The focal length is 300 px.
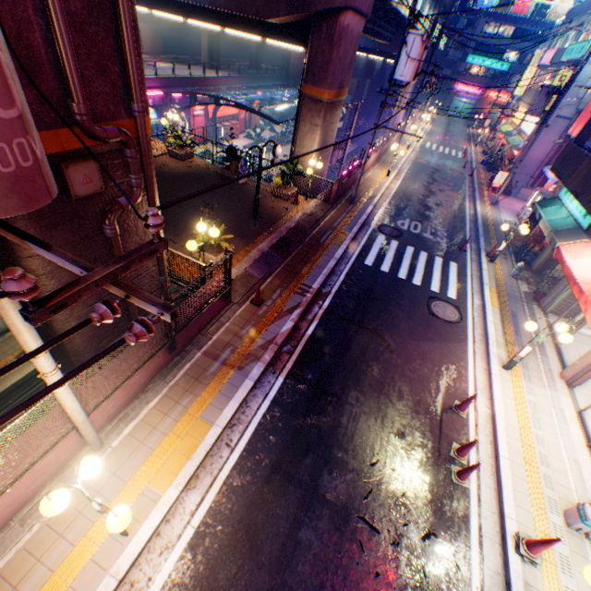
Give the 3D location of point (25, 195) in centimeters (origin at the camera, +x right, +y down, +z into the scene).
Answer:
(-181, -67, 198)

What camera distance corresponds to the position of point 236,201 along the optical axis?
14.6 m

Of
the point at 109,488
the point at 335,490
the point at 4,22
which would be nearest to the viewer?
the point at 4,22

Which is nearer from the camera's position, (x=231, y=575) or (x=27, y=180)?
(x=27, y=180)

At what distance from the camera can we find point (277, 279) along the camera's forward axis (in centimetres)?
1095

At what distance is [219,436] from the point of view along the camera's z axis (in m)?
6.62

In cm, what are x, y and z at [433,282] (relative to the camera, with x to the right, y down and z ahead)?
(612, -59, 1309)

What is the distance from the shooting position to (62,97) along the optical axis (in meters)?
4.42

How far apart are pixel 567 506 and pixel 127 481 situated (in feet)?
31.2

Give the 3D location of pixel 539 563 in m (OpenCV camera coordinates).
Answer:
(4.69, 5.16, 5.68)

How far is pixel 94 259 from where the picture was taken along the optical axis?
6.10 meters

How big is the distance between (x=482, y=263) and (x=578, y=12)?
27480mm

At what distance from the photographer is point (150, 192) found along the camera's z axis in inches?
249

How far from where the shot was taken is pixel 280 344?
876cm

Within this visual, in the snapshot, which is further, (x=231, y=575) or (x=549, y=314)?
(x=549, y=314)

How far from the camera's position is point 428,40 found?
38.1 ft

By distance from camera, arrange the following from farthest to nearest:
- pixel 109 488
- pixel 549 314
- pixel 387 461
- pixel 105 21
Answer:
pixel 549 314
pixel 387 461
pixel 109 488
pixel 105 21

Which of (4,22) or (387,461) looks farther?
(387,461)

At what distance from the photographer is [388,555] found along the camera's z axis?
5652mm

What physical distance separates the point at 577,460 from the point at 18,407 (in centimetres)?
1124

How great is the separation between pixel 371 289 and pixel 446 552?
8.05m

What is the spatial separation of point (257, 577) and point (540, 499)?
645 centimetres

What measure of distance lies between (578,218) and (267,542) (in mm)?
15368
